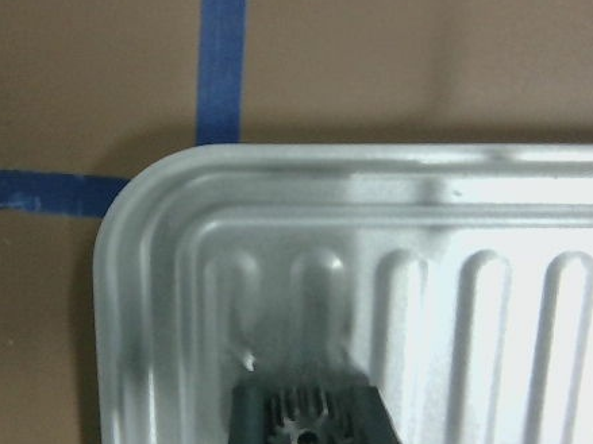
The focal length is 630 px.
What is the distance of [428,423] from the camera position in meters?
0.161

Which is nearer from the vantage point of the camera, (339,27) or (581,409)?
(339,27)

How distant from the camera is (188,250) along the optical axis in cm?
14.1

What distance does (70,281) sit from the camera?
148 mm

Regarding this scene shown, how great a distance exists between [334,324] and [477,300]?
34 mm

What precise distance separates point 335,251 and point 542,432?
73 millimetres

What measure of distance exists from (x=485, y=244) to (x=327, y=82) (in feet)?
0.170

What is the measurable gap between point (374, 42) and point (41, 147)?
0.258 ft

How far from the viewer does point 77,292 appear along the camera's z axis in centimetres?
14.9

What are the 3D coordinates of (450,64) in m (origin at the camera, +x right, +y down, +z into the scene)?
(0.034, -0.035, 0.141)

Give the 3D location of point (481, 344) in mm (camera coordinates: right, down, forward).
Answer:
(45, 30, 156)

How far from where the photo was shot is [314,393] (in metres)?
0.148

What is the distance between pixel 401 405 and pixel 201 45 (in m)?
0.099

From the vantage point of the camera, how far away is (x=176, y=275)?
0.468ft

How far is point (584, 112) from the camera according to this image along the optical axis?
0.146 metres

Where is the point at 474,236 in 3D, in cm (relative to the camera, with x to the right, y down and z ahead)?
(4.1, 0.3, 14.6)

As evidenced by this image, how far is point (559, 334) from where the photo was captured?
0.515 feet

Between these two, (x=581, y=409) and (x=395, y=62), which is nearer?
(x=395, y=62)

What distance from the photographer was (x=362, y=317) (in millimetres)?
149

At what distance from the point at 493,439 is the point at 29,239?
125 millimetres

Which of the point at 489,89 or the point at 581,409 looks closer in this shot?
the point at 489,89
